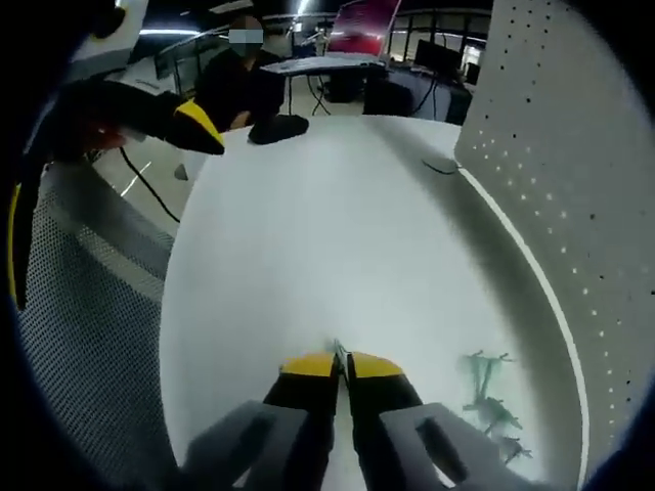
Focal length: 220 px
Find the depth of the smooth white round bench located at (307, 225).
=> 19.7 centimeters
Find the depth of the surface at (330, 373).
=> 7.9 centimeters
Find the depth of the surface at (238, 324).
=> 13.8 centimeters
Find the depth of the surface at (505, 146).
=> 18.2 centimeters
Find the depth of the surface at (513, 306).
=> 15.1 centimeters
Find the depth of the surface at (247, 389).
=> 11.1 centimeters
